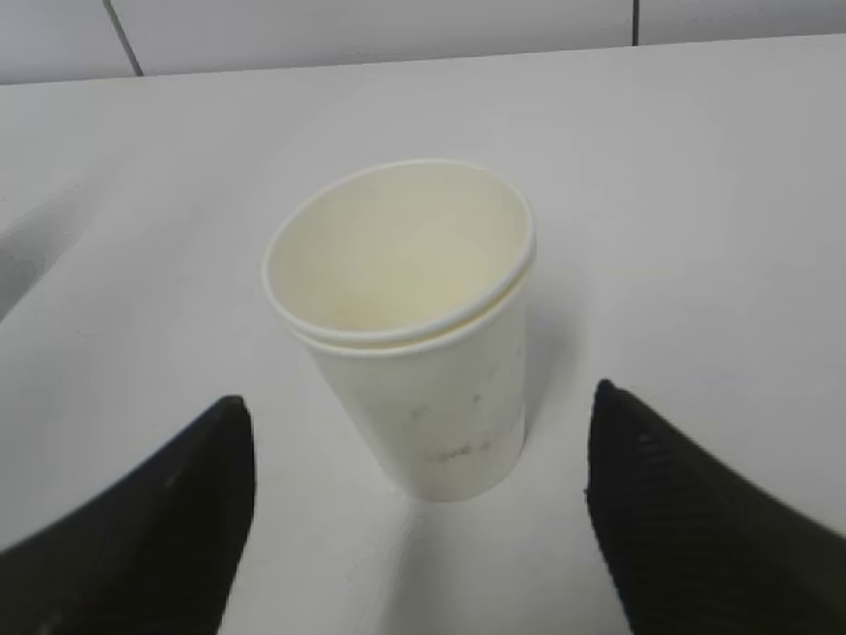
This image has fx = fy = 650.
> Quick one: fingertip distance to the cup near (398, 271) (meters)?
About 0.084 m.
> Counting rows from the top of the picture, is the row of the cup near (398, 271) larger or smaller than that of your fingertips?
Smaller.
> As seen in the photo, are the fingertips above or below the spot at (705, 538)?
Above.
